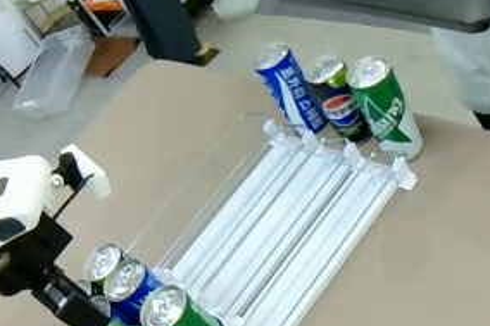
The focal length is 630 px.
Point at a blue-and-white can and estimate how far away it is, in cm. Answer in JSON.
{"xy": [278, 69], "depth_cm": 77.2}
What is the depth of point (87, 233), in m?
0.946
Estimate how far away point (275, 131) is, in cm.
85.9
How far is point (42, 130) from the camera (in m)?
3.311
